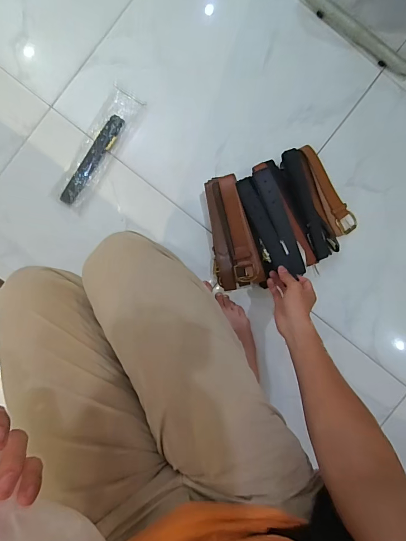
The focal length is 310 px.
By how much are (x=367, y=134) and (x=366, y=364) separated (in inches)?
23.95

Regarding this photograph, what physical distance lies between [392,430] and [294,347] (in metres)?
0.61

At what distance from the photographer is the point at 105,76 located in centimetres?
77.9

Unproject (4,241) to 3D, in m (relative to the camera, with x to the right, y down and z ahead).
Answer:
(-0.502, -0.074, 0.797)

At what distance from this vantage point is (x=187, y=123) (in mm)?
792

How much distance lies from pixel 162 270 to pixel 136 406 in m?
0.19

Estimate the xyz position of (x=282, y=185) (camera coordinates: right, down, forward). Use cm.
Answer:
(19.4, -20.8, 76.8)

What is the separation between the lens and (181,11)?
787mm

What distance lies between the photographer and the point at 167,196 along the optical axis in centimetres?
80.9

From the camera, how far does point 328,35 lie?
80.0 cm

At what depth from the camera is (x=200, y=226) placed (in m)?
0.81

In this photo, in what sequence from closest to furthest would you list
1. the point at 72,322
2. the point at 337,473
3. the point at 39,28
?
the point at 337,473, the point at 72,322, the point at 39,28

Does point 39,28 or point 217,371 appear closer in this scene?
point 217,371

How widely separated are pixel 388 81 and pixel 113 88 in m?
0.70

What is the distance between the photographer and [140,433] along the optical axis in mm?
425

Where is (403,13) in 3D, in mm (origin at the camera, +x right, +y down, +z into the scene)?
(517, -663, 811)

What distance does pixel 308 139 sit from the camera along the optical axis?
808 millimetres

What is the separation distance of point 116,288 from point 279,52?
0.76 meters

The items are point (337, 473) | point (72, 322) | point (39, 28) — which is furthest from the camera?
point (39, 28)

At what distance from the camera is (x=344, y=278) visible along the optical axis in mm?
822

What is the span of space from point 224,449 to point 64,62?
0.91m

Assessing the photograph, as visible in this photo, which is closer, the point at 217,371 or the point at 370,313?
the point at 217,371

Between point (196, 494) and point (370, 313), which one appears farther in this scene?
point (370, 313)
